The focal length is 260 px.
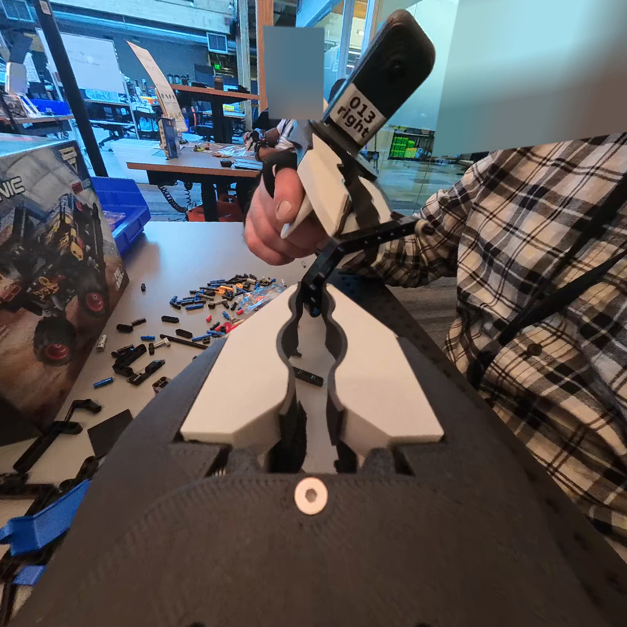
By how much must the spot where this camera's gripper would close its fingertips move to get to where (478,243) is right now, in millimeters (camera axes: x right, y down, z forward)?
(204, -72, 174)

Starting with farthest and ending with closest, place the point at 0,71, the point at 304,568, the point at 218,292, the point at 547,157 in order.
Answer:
the point at 0,71 > the point at 218,292 > the point at 547,157 > the point at 304,568

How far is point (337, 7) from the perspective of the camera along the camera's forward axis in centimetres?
410.5

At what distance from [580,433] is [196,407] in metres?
0.31

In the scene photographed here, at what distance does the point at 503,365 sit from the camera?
267 mm

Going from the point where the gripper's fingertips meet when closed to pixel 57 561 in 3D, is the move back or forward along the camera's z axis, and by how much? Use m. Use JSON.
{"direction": "back", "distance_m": 0.107}

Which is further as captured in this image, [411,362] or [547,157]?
[547,157]

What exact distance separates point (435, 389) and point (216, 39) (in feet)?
23.64

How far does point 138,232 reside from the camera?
19.72 inches

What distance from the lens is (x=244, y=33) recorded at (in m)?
4.68

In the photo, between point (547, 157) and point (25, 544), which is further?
point (547, 157)

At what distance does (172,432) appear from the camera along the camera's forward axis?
2.52 inches

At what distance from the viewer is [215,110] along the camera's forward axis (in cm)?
226.6

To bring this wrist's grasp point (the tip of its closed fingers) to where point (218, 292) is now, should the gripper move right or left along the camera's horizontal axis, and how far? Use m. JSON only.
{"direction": "left", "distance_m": 0.148}

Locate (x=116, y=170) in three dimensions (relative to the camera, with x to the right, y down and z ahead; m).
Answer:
(-2.643, -1.912, 3.528)

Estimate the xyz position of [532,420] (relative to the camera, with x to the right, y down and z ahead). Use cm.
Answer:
(21.3, 10.5, 25.7)

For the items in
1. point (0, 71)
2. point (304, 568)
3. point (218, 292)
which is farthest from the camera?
point (0, 71)

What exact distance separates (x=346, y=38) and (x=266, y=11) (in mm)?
1562

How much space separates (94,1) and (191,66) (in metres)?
1.45

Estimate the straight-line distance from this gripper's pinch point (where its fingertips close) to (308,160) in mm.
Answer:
74

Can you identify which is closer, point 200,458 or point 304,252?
point 200,458

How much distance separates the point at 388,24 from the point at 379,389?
23.5 centimetres

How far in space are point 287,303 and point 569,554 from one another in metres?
0.25

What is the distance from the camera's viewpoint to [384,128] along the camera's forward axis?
12.931 ft

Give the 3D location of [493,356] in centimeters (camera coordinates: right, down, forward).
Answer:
(20.0, 4.8, 29.2)

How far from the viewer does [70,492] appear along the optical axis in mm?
183

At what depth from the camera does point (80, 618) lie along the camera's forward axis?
37 millimetres
